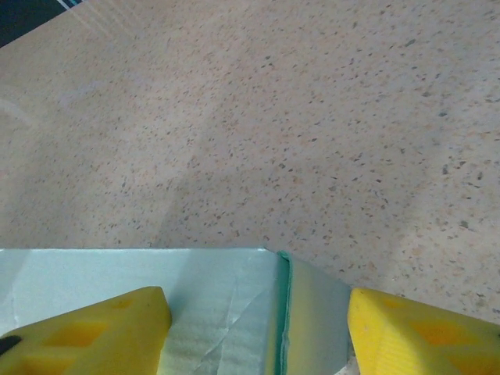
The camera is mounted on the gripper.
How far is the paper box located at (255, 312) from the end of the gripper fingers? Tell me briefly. The fingertips are 0.7 centimetres from the paper box located at (255, 312).
